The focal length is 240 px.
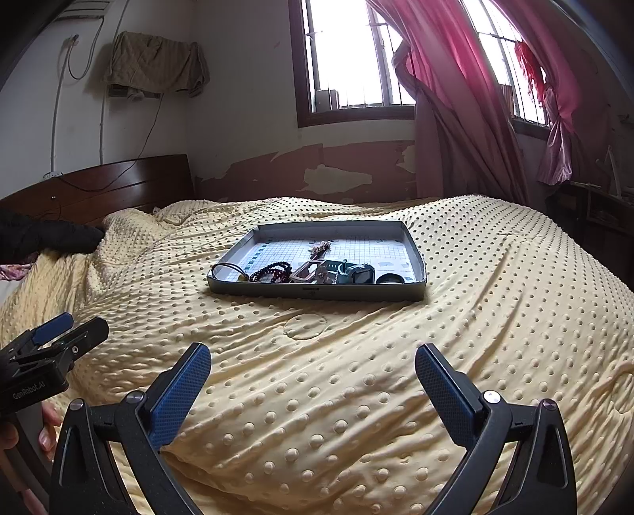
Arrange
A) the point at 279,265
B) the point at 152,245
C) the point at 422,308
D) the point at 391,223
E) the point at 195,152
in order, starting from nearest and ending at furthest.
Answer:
the point at 422,308 → the point at 279,265 → the point at 391,223 → the point at 152,245 → the point at 195,152

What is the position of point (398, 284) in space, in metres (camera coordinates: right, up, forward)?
(0.115, -0.011, 0.312)

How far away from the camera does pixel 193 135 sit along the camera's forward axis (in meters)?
1.388

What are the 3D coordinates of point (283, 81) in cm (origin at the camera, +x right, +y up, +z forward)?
(-16.7, 112.4, 107.5)

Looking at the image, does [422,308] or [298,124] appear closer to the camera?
[422,308]

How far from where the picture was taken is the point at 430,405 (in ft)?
0.553

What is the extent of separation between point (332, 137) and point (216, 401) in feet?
4.234

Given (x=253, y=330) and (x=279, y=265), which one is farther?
(x=279, y=265)

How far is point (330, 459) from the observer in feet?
0.474

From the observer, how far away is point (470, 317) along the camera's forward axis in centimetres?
24.5

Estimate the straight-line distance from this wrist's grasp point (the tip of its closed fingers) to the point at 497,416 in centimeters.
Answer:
9.8

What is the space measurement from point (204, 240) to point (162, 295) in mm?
288

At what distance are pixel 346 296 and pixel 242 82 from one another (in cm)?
156.7

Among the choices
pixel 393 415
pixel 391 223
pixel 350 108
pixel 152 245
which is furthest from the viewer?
pixel 350 108

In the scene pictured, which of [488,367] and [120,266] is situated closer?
[488,367]

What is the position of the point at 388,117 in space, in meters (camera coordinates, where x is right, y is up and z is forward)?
(0.382, 0.805, 1.007)

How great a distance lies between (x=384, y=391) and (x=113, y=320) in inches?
16.16

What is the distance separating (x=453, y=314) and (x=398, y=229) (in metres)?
0.289

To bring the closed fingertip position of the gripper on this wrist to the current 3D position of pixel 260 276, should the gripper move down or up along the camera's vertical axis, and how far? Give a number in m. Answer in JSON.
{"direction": "up", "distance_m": 0.036}

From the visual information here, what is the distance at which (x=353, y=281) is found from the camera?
13.25 inches

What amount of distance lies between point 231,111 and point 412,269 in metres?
1.511

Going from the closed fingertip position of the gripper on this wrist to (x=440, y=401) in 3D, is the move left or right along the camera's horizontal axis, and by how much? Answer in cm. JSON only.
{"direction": "right", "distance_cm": 4.9}

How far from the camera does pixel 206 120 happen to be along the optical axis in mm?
1312

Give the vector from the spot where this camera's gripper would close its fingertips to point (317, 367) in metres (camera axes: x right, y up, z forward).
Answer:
(0.004, -0.052, 0.098)

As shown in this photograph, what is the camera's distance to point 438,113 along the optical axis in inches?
34.53

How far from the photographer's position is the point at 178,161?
1.347 meters

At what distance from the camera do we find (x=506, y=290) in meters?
0.264
